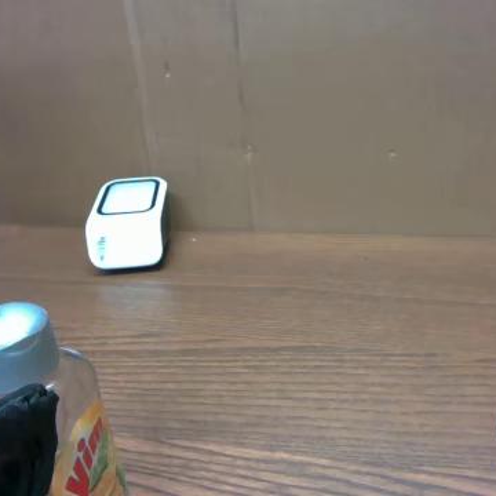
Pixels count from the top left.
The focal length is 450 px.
### The gripper needs to line up with the bottle; what side-to-side move does that take?
[A] left by 10.5 centimeters [B] right by 10.5 centimeters
[A]

### what's the forward distance to the bottle from the fingertips along the tool axis
[A] 6.4 centimeters [B] 4.1 centimeters
[A]

